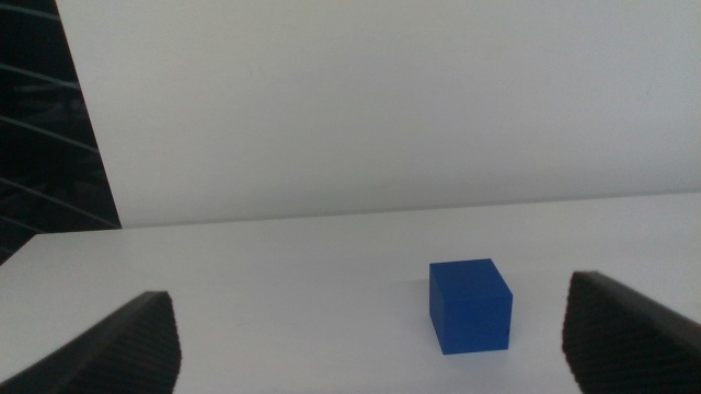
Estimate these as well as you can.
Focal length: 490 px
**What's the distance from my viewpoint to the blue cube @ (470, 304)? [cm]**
35.5 centimetres from the camera.

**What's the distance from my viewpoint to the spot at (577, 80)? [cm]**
58.6 centimetres from the camera.

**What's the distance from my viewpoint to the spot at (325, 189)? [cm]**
63.1 centimetres from the camera.

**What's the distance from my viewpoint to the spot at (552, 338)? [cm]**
38.6 centimetres from the camera.

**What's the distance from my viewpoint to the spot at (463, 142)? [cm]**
61.2 centimetres from the camera.

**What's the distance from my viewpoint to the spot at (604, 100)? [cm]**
59.7 centimetres from the camera.

